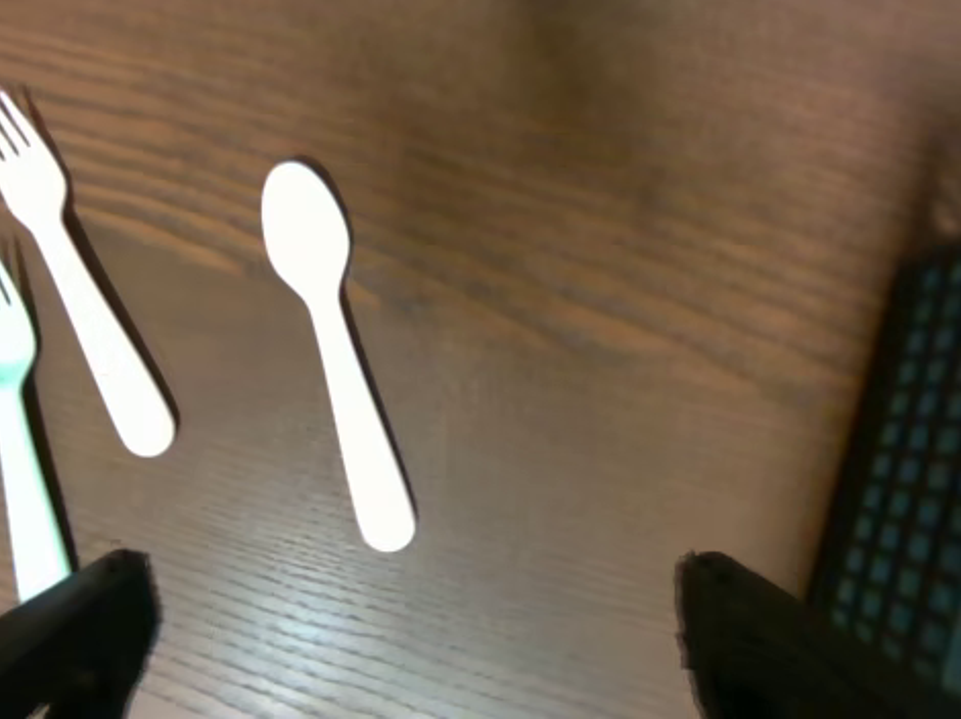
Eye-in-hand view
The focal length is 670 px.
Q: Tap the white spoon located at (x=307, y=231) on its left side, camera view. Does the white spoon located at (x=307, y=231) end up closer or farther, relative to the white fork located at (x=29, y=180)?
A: Farther
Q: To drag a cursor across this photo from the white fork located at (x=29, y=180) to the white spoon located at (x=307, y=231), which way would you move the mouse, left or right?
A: Right
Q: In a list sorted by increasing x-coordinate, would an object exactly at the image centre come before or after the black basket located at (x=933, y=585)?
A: Before
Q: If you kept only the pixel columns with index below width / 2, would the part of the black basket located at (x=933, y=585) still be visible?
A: No
